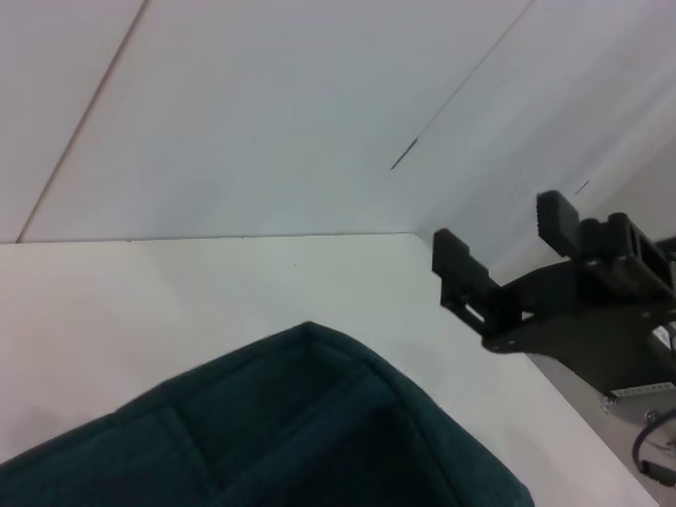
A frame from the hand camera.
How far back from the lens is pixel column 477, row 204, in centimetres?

The camera is 96.7 centimetres from pixel column 477, row 204.

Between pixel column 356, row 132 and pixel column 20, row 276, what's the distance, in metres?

Around 0.306 metres, point to point.

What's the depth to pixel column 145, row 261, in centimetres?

Somewhere near 51.6 centimetres.

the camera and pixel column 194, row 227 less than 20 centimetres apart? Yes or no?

No.

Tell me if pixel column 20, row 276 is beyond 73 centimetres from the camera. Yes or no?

No.

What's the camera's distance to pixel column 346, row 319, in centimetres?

About 64.9 centimetres from the camera.

